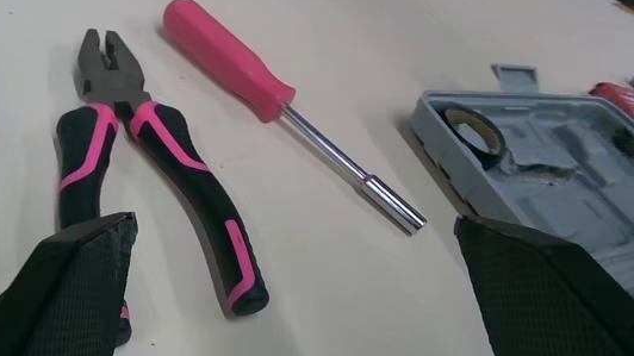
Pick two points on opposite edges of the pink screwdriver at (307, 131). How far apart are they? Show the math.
Actual span: about 16.9 cm
Opposite edges: (168, 5), (417, 231)
Apparent span = sqrt((417 - 168)^2 + (231 - 5)^2) = 336 px
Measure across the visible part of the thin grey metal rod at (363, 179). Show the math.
Actual span: about 8.5 cm
Opposite edges: (282, 110), (419, 228)
Apparent span = sqrt((419 - 282)^2 + (228 - 110)^2) = 181 px
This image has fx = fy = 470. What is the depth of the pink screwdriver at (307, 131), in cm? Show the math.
Depth = focal length * actual span / apparent span = 470 * 16.9 / 336 = 23.6 cm
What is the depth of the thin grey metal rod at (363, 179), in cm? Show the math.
Depth = focal length * actual span / apparent span = 470 * 8.5 / 181 = 22.1 cm
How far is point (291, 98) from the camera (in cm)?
23.5
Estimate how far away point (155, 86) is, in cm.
22.5
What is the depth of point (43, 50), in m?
0.21
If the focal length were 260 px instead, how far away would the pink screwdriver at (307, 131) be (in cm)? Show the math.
Depth = focal length * actual span / apparent span = 260 * 16.9 / 336 = 13.1 cm
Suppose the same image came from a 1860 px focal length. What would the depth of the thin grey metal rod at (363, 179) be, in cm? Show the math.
Depth = focal length * actual span / apparent span = 1860 * 8.5 / 181 = 87.3 cm
